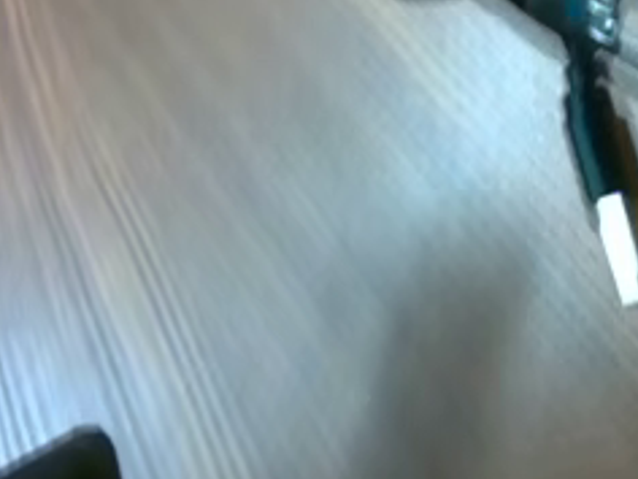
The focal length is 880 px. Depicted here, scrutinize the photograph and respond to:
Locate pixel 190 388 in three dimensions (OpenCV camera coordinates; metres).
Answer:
(-0.043, 0.053, 0.341)

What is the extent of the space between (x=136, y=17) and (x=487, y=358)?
0.25 meters

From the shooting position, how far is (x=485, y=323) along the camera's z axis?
301 millimetres

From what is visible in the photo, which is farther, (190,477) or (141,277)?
(141,277)

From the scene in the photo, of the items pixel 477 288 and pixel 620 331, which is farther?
pixel 477 288

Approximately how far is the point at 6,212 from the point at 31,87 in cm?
6.5

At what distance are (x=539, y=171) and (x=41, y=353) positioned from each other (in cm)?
20.5

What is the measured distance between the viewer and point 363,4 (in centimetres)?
38.1

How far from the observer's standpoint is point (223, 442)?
1.073 ft

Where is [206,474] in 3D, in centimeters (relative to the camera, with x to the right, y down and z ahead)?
(-3.5, 8.0, 32.4)

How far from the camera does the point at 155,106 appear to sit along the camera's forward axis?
0.41m

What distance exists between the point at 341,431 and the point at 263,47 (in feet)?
0.57

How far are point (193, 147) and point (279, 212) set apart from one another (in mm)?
56

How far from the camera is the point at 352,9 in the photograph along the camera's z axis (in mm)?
382

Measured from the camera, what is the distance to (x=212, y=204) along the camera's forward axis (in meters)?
0.37

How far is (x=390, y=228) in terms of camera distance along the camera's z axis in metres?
0.33

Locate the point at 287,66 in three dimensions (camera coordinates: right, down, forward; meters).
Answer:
(-0.012, -0.075, 0.385)

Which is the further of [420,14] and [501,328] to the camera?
[420,14]

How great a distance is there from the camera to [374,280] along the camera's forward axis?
12.83 inches

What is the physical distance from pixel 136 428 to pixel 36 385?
5.0 centimetres

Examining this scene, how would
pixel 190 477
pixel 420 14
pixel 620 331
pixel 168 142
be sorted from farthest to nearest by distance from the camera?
pixel 168 142
pixel 420 14
pixel 190 477
pixel 620 331

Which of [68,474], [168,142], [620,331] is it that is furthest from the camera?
[168,142]

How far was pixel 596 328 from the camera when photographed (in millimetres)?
283
